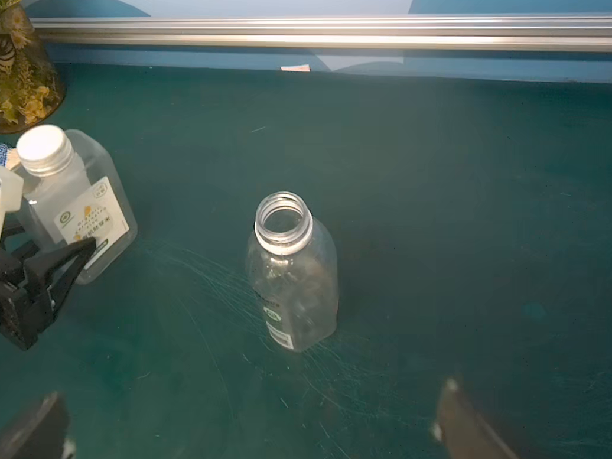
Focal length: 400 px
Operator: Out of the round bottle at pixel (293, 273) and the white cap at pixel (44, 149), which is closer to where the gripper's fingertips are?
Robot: the round bottle
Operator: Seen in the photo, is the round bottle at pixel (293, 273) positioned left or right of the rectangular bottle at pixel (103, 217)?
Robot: right
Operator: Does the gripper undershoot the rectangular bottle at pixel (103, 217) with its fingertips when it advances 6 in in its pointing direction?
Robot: yes
